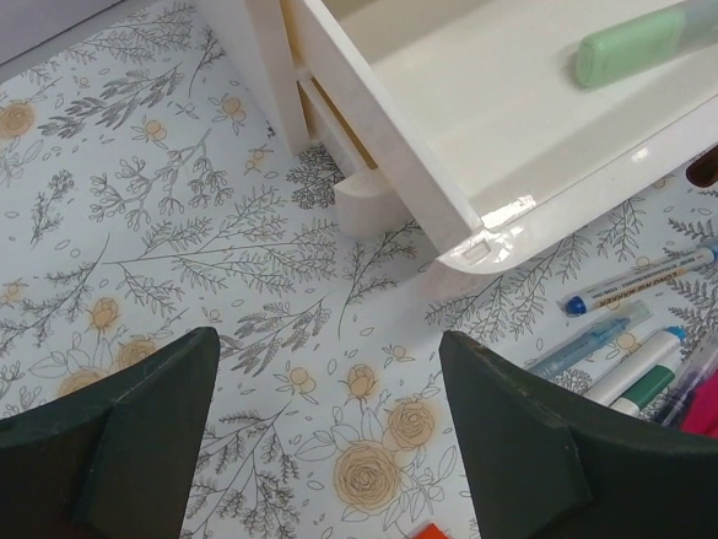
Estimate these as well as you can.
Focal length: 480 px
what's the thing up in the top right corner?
a light green highlighter
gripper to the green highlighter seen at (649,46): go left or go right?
right
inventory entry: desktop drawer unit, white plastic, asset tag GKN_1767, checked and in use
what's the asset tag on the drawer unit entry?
the asset tag is GKN_1767.
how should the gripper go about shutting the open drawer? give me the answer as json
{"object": "open drawer", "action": "push", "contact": "front edge", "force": "gentle", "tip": "push straight in and keep it level"}
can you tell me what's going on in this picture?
a gripper with two dark fingers is over a floral-patterned surface, facing a white drawer unit with a drawer pulled open and some pens and markers lying to the right.
